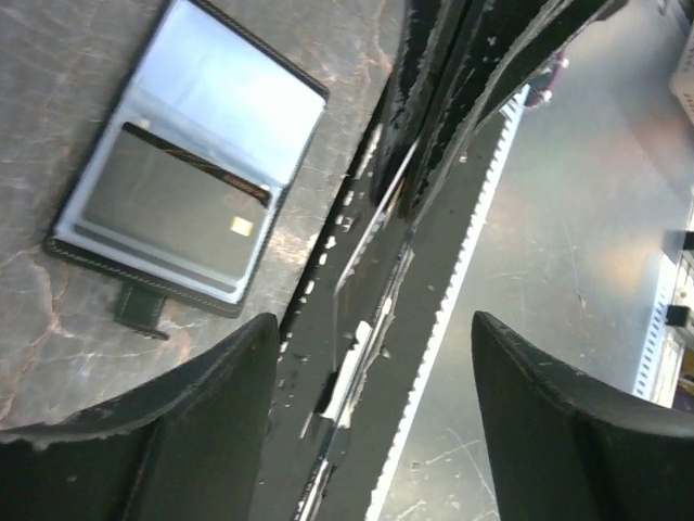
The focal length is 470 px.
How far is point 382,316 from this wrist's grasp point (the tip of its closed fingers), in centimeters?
19.1

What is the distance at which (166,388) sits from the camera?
0.090m

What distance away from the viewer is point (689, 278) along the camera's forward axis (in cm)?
62.9

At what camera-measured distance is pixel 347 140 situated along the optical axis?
0.322m

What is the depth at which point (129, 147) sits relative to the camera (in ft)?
0.787

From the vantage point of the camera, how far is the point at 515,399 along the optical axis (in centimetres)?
9.7

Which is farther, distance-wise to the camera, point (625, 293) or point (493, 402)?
point (625, 293)

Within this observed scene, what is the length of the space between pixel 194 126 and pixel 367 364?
189 mm

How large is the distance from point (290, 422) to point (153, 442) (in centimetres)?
24.6

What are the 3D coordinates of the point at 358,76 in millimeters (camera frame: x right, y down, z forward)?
(8, -127, 325)

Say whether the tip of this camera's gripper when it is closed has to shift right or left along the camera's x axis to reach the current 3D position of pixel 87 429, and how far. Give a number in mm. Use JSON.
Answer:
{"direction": "left", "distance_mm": 43}

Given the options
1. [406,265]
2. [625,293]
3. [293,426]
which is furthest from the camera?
[625,293]

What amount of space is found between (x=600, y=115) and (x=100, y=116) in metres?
0.480

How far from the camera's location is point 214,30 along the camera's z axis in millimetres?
257

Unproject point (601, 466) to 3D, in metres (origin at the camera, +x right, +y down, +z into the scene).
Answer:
(0.034, 0.027, 0.060)

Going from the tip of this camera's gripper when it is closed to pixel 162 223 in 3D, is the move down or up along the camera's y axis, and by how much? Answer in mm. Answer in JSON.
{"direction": "up", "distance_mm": 38}

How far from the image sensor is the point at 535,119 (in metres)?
0.430

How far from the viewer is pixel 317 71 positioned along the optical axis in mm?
307

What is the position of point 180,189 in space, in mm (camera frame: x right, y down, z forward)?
(-87, -37, 253)

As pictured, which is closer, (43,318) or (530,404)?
(530,404)

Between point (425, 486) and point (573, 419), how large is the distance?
0.334 meters

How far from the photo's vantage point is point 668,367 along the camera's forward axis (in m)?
0.603

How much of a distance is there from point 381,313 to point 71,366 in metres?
0.189

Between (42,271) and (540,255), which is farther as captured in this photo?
(540,255)

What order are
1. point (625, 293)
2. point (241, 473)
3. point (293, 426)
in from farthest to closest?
point (625, 293)
point (293, 426)
point (241, 473)

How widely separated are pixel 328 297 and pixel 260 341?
18.9 cm

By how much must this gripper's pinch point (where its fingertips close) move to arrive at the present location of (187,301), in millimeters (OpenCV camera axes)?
(-96, 3, 114)
